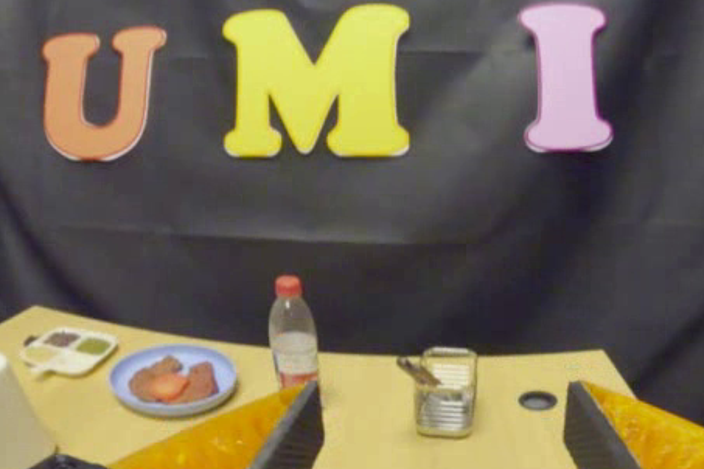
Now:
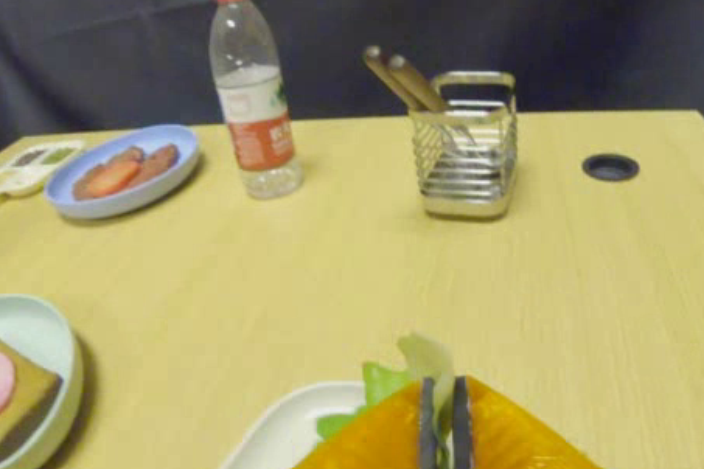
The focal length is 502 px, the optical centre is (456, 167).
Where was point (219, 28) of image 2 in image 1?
[279, 307]
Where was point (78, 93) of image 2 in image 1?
[90, 282]
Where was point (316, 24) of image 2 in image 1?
[314, 273]
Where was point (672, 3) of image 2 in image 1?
[590, 262]
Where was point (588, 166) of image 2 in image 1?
[522, 399]
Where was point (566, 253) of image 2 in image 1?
[510, 463]
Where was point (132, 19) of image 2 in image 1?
[150, 232]
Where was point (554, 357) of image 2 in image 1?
out of view
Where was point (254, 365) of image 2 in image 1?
out of view
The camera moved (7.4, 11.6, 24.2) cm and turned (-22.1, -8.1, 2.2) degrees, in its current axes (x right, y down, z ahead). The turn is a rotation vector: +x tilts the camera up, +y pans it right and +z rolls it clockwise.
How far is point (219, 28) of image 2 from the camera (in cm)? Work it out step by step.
Match in image 1: (279, 307)
Lens distortion: too large to triangulate
Depth ≈ 39.0 cm
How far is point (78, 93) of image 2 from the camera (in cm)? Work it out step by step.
Match in image 1: (90, 282)
Lens distortion: too large to triangulate
Depth ≈ 75.9 cm
